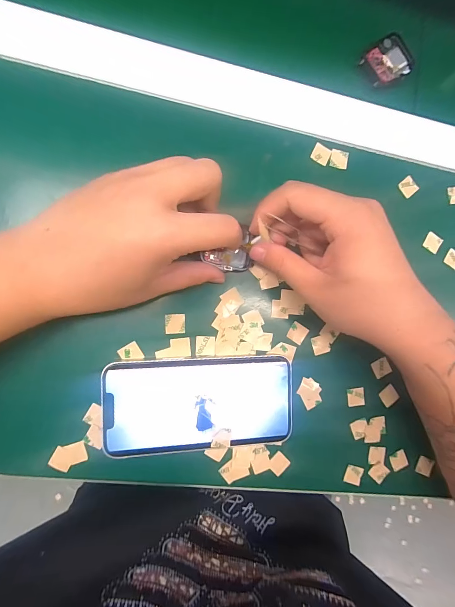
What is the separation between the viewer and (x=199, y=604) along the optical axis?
7.36 inches

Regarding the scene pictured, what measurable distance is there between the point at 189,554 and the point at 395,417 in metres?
0.201

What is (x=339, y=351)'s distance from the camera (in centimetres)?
26.4

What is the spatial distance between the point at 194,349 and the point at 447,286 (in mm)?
237

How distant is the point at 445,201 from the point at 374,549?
1333 mm

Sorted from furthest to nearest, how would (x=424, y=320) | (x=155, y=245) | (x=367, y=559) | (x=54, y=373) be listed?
(x=367, y=559) → (x=54, y=373) → (x=424, y=320) → (x=155, y=245)

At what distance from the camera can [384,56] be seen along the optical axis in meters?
0.270

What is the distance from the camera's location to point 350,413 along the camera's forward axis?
10.49 inches

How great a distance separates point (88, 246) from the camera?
16.7 cm

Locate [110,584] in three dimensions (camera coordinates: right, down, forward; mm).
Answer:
(-64, 154, 168)

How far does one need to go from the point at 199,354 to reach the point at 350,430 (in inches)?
5.82

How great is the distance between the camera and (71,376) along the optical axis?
231 millimetres

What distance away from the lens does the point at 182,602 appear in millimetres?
182

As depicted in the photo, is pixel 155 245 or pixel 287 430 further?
pixel 287 430

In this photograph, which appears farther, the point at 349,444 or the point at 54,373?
the point at 349,444

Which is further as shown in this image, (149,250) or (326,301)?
(326,301)

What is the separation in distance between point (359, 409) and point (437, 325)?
0.110m

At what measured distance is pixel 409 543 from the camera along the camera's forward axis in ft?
3.567

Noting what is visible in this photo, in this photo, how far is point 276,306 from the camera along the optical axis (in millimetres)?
254

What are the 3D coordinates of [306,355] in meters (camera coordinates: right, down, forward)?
(0.067, 0.043, 0.259)

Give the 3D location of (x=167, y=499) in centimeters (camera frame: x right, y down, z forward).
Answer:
(-4.6, 14.8, 23.2)

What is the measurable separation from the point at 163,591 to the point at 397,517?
126.3cm

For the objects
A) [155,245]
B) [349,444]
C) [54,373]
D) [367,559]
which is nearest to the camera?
[155,245]
